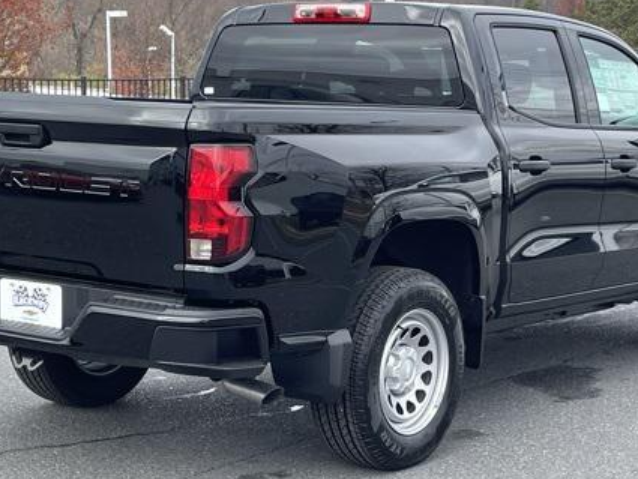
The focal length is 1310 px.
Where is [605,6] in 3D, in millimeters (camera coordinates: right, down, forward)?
(11902, -9659, 54139)

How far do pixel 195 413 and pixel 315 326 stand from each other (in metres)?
1.47

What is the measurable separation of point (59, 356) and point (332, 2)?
2082 millimetres

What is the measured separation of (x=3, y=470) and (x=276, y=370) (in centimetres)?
121

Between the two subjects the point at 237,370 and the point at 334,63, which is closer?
the point at 237,370

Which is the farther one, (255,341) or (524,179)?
(524,179)

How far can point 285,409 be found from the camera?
6.18 meters

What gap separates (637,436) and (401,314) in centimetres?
141

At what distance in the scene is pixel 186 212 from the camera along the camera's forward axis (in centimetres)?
447

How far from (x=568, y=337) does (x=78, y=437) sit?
3542mm

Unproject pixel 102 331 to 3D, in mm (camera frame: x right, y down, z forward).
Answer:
(-758, 321, 4596)

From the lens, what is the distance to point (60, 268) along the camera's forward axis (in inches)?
188

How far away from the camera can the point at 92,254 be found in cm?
470

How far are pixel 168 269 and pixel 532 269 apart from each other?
205 cm

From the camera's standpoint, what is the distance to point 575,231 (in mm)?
6211

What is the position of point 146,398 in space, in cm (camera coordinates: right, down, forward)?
(-84, 77, 637)

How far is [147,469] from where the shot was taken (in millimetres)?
5204

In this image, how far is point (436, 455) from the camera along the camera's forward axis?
17.9 feet

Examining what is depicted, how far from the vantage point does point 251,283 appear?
4554 mm

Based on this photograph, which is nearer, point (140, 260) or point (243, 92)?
point (140, 260)

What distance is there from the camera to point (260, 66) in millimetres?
6420
